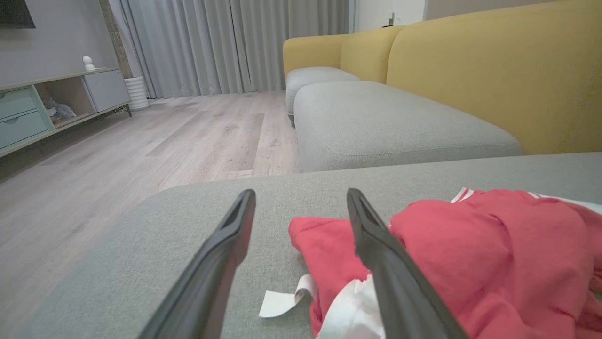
the spot at column 443, row 278 depth:
14.8 cm
the small white tag at column 277, row 303 / the spot at column 344, row 15 distance:
383.9 cm
range to the small white tag at column 277, row 303:
19.5 cm
viewer distance to the spot at column 436, row 277:
14.9 cm
the spot at column 344, row 15 range from camera:
313.6 cm
the spot at column 443, row 278–the spot at column 436, row 277 distance:
0.4 cm
the spot at column 319, row 29 z distance from camera:
319.3 cm
